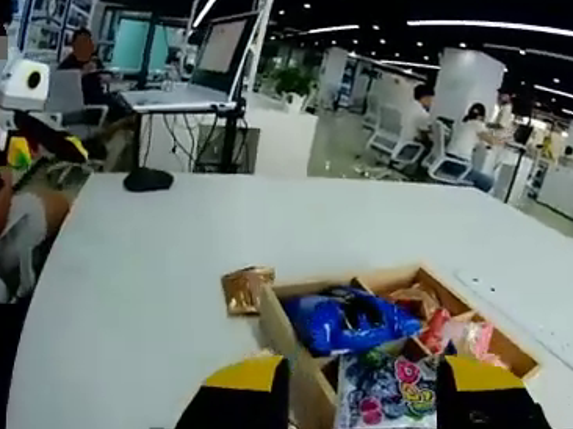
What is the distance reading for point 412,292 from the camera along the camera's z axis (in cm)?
33.6

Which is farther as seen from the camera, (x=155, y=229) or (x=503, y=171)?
(x=503, y=171)

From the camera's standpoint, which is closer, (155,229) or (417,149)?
(155,229)

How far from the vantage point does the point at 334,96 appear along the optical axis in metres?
5.393

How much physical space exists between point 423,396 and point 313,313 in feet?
0.320

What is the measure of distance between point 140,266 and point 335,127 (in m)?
5.017

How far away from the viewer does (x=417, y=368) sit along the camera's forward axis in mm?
215

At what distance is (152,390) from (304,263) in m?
0.267

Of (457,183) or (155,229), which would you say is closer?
(155,229)

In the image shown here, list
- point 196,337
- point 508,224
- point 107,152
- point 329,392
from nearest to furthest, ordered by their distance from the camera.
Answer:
point 329,392 → point 196,337 → point 508,224 → point 107,152

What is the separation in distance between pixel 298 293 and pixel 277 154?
190.2 cm

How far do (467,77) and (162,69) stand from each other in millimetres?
4951

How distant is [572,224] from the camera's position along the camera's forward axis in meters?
3.541

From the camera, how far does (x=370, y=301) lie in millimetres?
261

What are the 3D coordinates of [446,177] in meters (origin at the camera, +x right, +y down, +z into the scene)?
(1.450, -0.340, 2.732)

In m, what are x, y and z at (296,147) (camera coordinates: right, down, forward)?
(0.060, -0.443, 2.178)

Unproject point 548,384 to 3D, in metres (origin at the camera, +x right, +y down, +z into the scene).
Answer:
(0.269, 0.193, 0.236)

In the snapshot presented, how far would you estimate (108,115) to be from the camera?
2546 millimetres

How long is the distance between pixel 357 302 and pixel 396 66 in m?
5.717

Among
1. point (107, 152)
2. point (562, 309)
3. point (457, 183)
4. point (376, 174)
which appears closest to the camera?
point (562, 309)

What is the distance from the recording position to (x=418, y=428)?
16.0cm

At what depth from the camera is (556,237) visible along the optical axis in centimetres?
69.8

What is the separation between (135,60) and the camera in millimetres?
1360
